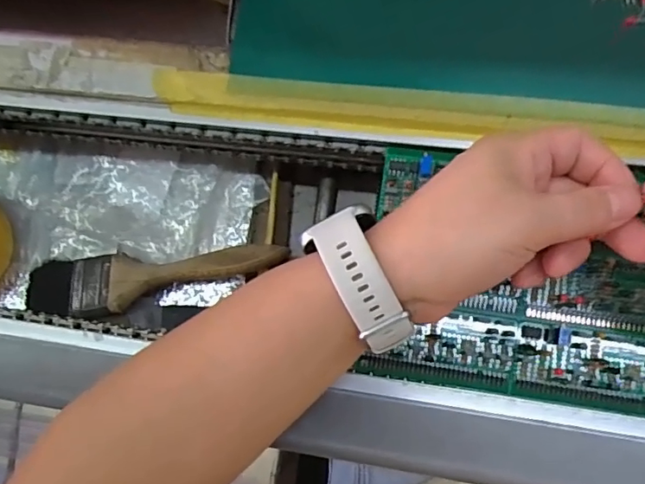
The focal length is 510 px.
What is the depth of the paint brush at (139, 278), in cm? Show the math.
Edge pixels: (27, 286), (290, 255)
Actual size across the line of sight: about 19.5 cm
Apparent size = sqrt((290 - 27)^2 + (286 - 255)^2) = 265 px
Distance = focal length * actual size / apparent size = 510 * 19.5 / 265 = 37.5 cm
